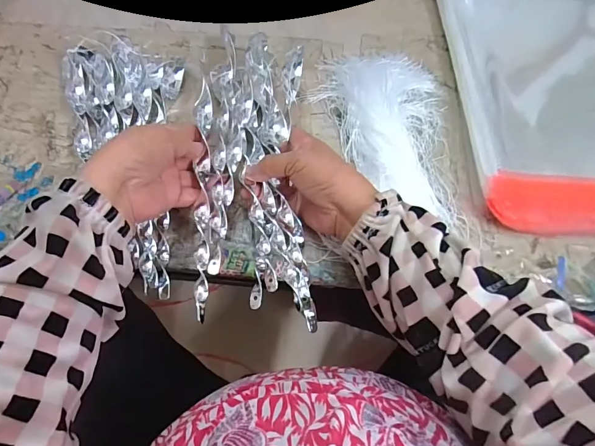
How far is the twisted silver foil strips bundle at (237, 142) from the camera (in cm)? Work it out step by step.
Edge pixels: (224, 29), (314, 331)
Physical span ≈ 32.0 cm
Span in pixels = √((314 − 224)² + (331 − 29)²) = 315 px
Focal length ≈ 380 px
Depth = focal length × physical span ÷ span in pixels = 380 × 32.0 ÷ 315 = 38.6 cm
